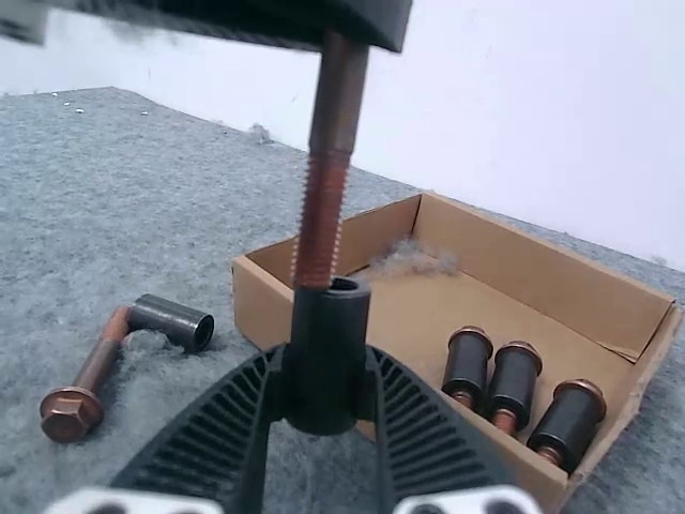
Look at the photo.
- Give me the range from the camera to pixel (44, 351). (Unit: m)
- 0.224m
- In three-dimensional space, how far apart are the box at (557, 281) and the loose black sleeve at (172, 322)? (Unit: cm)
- 23.2cm
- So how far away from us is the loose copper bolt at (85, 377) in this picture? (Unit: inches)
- 7.9in
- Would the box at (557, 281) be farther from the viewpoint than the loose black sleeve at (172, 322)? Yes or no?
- Yes
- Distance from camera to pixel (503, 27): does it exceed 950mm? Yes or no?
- No
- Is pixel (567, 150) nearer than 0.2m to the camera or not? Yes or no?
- No
